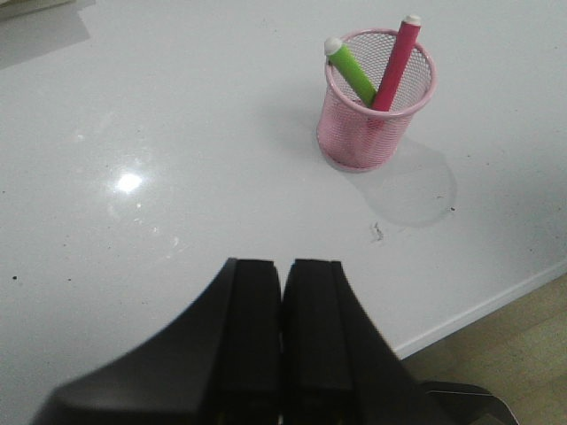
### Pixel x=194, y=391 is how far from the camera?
It's roughly 61 millimetres from the lens.

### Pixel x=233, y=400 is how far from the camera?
It's roughly 70 millimetres from the lens.

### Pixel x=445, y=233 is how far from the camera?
It's roughly 401 millimetres from the lens.

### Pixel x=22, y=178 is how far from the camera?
It's roughly 403 millimetres from the lens.

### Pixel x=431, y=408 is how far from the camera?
It's roughly 65 millimetres from the lens.

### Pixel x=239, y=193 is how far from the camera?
It's roughly 408 millimetres from the lens.

